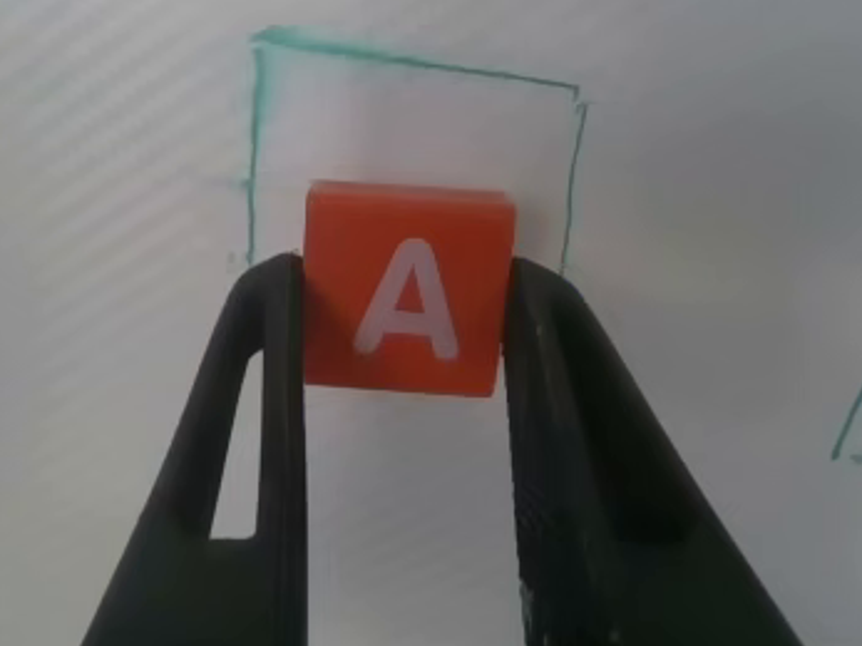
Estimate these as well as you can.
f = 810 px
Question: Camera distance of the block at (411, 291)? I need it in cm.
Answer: 11.4cm

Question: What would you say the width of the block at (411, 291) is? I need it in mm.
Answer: 28mm

